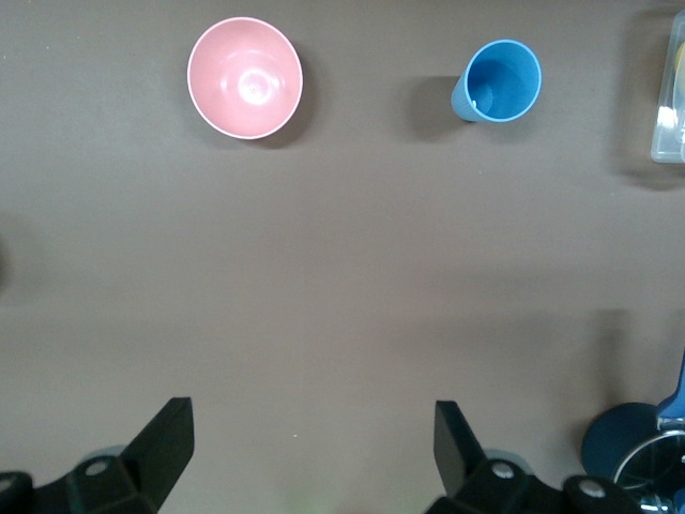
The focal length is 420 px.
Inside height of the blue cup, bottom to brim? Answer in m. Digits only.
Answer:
0.101
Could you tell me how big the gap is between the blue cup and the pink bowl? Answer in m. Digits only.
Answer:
0.179
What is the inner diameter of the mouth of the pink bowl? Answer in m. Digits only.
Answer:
0.127
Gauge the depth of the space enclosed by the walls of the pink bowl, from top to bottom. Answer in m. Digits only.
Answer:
0.040
